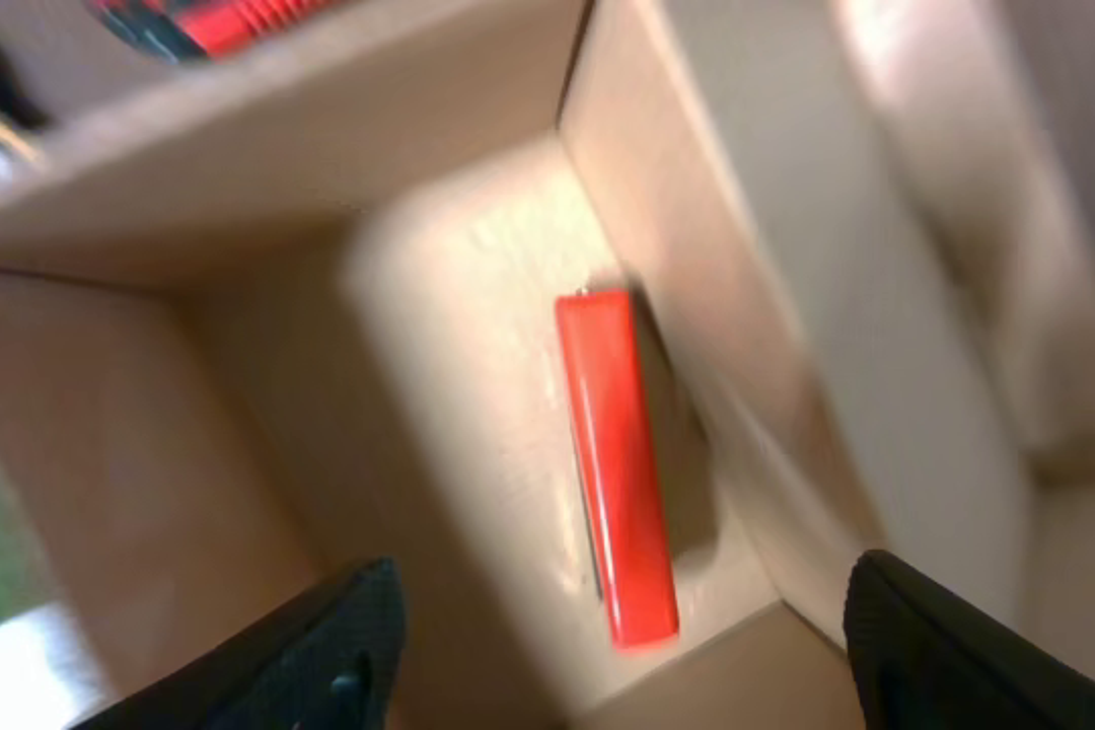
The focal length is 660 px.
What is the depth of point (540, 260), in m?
0.210
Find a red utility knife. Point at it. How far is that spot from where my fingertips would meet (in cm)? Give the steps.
Where the fingertips would meet: at (621, 603), depth ~ 9.5 cm
Red utility knife: at (595, 315), depth ~ 18.3 cm
Forward = object depth - fingertip depth = 18.3 - 9.5 = 8.8 cm
Right of the fingertips ~ -0.7 cm
Down from the fingertips ~ -4.8 cm
Straight-line distance = sqrt(forward**2 + right**2 + down**2) = sqrt(8.8**2 + (-0.7)**2 + (-4.8)**2) = 10.0 cm
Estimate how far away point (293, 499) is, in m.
0.199
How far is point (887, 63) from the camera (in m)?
0.224
